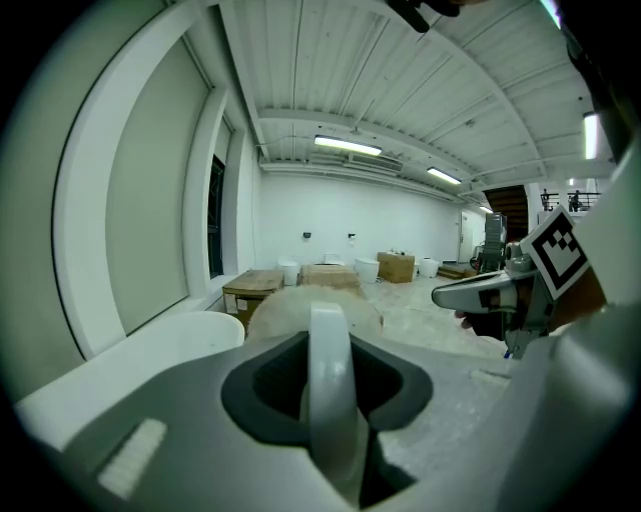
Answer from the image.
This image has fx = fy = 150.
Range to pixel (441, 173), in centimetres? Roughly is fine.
about 249 cm
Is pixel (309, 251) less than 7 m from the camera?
yes
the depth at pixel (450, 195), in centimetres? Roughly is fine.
about 367 cm
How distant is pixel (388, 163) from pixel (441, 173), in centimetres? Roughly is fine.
about 118 cm
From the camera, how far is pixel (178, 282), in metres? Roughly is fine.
about 0.98 m
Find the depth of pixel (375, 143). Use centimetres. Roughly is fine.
about 239 cm
